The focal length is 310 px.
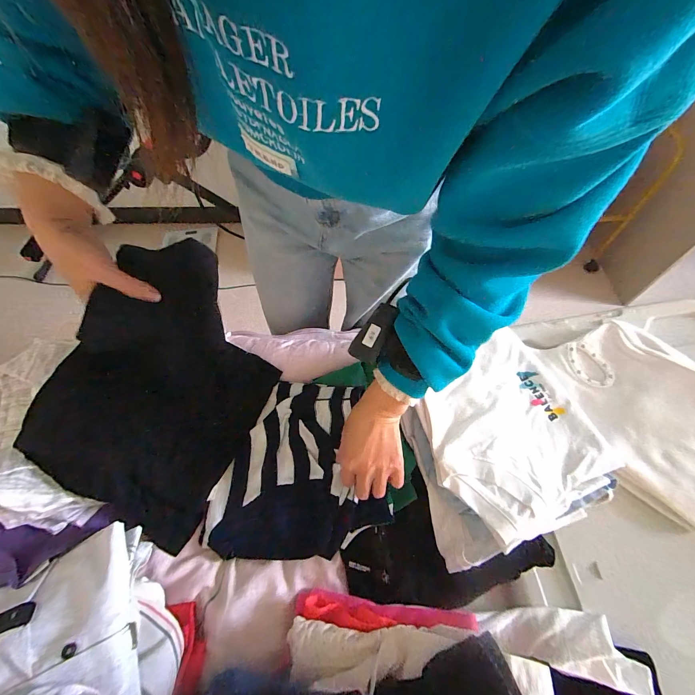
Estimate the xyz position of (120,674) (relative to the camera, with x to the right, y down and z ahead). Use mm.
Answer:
(-210, 302, 288)

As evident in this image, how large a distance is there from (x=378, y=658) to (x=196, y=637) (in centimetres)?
21.6

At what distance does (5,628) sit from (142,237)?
428 mm

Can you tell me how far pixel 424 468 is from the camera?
1.361 feet

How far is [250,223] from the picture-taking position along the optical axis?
0.465 metres

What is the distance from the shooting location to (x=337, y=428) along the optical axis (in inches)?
17.15

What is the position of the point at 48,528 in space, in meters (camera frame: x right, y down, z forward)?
(-0.369, 0.224, 0.385)

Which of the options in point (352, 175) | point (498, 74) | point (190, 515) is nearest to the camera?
point (498, 74)

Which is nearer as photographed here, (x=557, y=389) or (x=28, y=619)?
(x=28, y=619)

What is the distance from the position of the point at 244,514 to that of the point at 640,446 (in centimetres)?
52.6

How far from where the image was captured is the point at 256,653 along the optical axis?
35.1 centimetres

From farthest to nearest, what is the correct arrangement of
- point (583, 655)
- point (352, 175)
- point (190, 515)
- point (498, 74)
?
point (190, 515)
point (583, 655)
point (352, 175)
point (498, 74)

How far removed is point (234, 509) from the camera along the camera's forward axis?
0.424 m

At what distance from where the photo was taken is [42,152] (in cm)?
27.9

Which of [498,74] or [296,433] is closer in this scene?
[498,74]

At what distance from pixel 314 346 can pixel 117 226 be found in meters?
0.301

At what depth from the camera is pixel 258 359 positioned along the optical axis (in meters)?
0.517

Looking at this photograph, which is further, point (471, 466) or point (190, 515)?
point (190, 515)

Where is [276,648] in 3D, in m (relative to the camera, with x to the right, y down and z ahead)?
(-0.080, 0.341, 0.353)

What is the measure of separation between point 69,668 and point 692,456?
2.318 ft

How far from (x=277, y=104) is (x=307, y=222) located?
27.6 cm

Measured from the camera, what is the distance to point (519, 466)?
0.385 m

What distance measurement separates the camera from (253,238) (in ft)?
1.592
